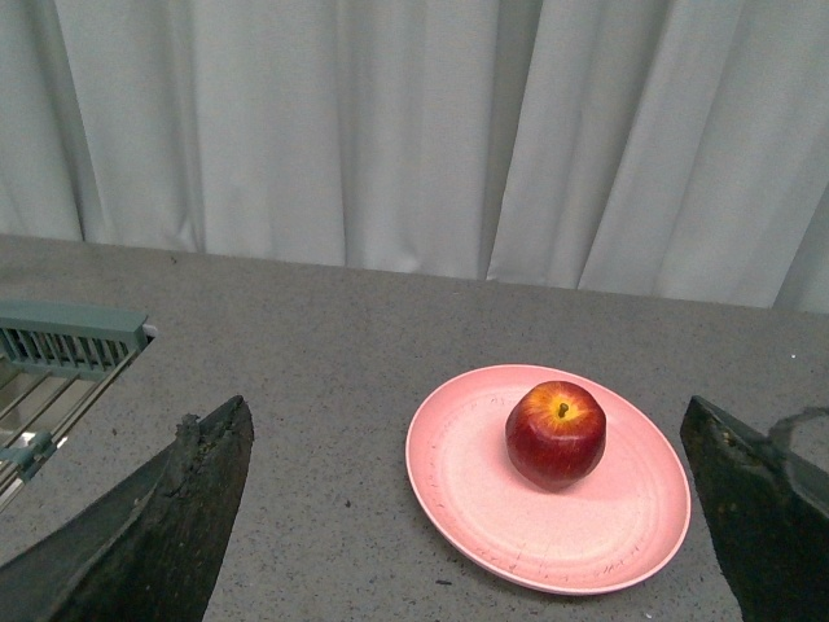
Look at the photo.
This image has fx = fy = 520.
[request] How far away from the fingertips is the wide salmon-pink plate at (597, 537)?
[reply] 34.9 cm.
